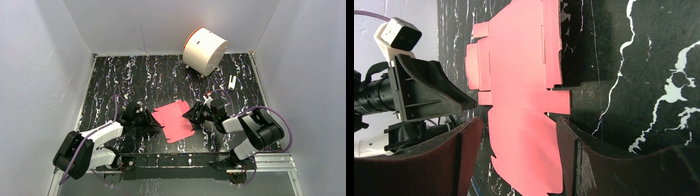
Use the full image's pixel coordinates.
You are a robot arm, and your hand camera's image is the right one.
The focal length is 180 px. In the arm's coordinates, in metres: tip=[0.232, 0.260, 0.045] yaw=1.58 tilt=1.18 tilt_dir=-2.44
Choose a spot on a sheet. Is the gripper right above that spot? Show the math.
Sheet: pixel (517, 73)
Going straight down, the gripper lands at: (546, 116)
Offset right in the picture ≈ -0.048 m
Offset up in the picture ≈ 0.042 m
Picture right, in the arm's axes = (cos(yaw), sin(yaw)) = (cos(1.58), sin(1.58)) = (-0.009, 1.000)
Picture up, in the arm's axes = (-sin(yaw), cos(yaw)) = (-1.000, -0.009)
Move = offset right * picture right + offset up * picture up = -0.048 * (-0.009, 1.000) + 0.042 * (-1.000, -0.009) = (-0.042, -0.048) m
Goal = tip + move = (0.232, 0.260) + (-0.042, -0.048) = (0.190, 0.212) m
Length of the move = sqrt((-0.042)^2 + (-0.048)^2) = 0.064 m
Lined up (within 0.02 m)? 0.064 >= 0.02, so no
